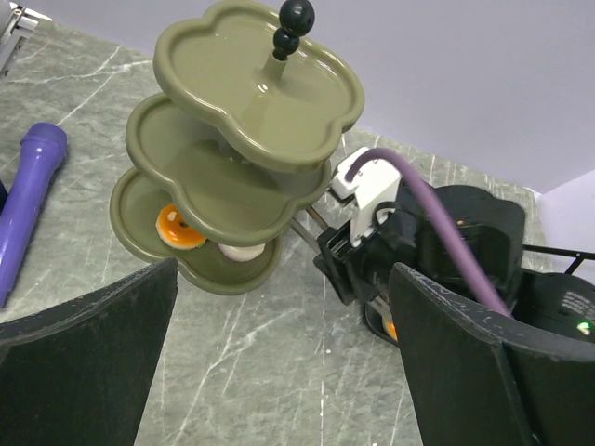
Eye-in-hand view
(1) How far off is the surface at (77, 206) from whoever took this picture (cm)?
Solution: around 47.6 centimeters
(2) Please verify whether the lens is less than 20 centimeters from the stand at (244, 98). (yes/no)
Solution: no
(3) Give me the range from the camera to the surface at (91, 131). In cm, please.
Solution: around 52.3 centimeters
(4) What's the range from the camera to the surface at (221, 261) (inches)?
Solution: around 20.4 inches
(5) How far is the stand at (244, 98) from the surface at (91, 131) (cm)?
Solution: around 32.1 centimeters
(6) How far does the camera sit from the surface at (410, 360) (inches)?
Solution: around 4.7 inches
